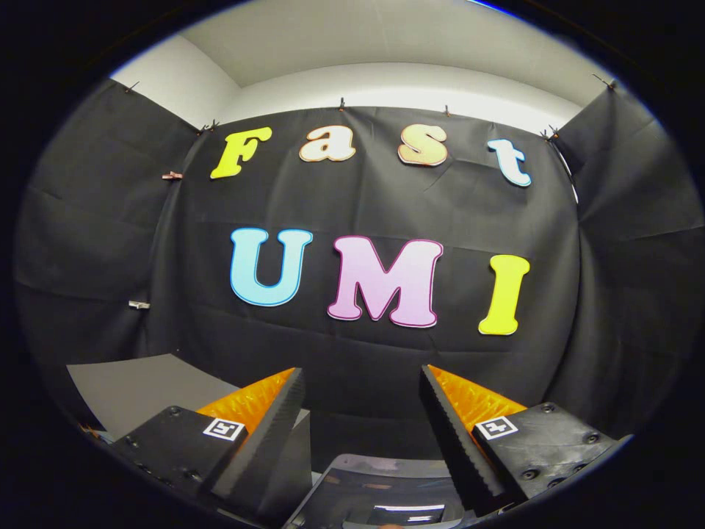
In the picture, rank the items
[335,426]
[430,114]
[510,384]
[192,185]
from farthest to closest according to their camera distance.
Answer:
[192,185]
[430,114]
[335,426]
[510,384]

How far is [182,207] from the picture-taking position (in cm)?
94.7

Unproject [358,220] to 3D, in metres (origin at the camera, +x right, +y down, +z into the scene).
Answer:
(0.019, -0.183, 0.840)

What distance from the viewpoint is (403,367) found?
74.7cm

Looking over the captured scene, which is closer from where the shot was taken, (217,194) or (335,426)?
(335,426)

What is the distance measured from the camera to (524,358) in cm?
65.1

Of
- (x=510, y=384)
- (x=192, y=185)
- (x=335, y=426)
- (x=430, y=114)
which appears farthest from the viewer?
(x=192, y=185)

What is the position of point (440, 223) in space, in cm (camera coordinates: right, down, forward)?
(31.2, -16.8, 78.9)

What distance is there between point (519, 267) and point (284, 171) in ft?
3.400

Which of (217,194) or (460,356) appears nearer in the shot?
(460,356)

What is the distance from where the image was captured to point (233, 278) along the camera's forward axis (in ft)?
2.881

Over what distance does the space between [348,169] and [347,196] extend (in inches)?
5.59

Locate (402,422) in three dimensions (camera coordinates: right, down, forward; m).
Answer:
(0.184, 0.713, 0.709)

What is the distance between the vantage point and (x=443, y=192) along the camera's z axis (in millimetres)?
801

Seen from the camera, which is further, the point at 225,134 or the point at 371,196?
the point at 225,134

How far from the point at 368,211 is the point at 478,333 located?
0.641 metres

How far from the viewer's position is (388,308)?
2.577 ft

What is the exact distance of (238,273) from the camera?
87.7 centimetres

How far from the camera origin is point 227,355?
2.778 ft

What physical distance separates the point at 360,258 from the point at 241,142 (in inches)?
36.73

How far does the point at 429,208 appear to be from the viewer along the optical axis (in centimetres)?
80.3

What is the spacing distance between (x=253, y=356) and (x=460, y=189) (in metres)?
1.110

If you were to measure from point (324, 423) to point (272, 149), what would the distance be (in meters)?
1.401
